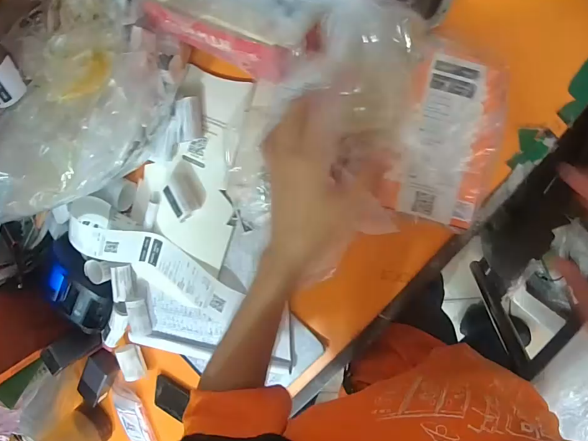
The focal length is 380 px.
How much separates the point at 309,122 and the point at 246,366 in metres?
0.238

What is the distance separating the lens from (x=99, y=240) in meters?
0.492

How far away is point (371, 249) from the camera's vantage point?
44.9cm

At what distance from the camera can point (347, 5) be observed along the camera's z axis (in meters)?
0.276

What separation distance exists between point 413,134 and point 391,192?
6.0cm

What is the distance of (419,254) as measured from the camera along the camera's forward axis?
433 mm

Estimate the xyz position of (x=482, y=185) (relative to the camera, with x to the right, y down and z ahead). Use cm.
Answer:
(18.1, -3.6, 33.8)

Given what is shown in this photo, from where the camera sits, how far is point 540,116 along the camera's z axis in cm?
35.4

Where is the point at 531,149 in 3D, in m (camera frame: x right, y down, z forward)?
(0.266, -0.086, 0.370)

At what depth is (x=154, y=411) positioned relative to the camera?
61.5 centimetres

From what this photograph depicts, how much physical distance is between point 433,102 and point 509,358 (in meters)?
0.460

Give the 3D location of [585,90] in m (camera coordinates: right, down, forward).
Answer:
(0.331, -0.162, 0.332)

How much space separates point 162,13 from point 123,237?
31.3 centimetres

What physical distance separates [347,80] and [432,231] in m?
0.221

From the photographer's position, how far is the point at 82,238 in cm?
48.6

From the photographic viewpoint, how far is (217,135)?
1.596ft

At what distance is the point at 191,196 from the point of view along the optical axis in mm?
512

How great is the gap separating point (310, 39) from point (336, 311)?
1.088 feet
